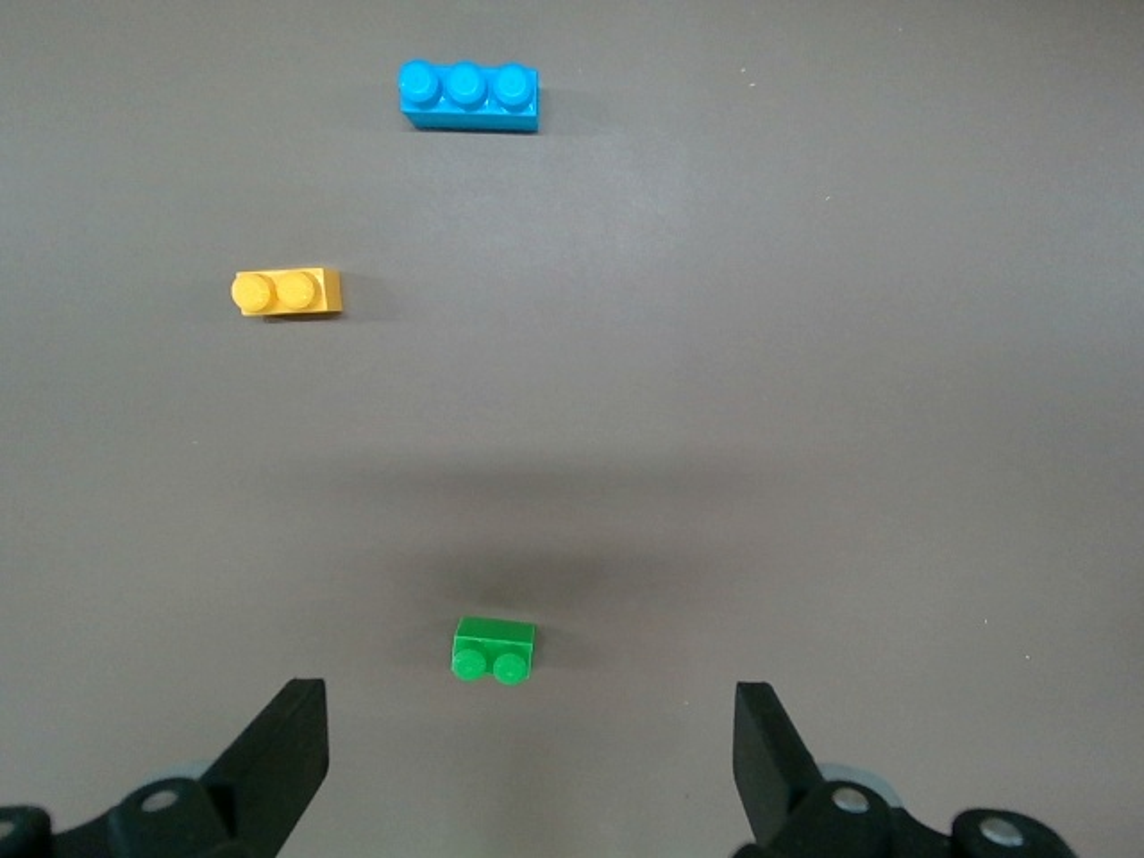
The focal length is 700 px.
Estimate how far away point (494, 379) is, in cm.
54.9
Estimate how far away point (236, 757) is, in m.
0.115
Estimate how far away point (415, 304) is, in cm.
53.7
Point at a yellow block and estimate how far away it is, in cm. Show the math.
Location: (292, 290)
Opposite edges: (233, 295), (338, 289)
Size in pixels = sqrt((338 - 233)^2 + (295 - 289)^2) = 105 px
Real size: about 7.1 cm
Depth = focal length * real size / size in pixels = 700 * 7.1 / 105 = 47.3 cm
